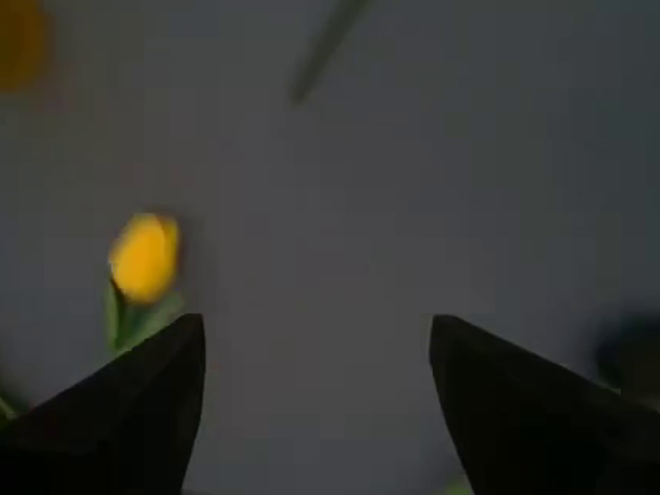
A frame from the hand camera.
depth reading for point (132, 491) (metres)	0.062
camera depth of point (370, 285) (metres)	0.288
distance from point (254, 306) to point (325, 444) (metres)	0.097
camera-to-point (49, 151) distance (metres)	0.277
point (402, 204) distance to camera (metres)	0.277
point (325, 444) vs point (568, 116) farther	point (325, 444)
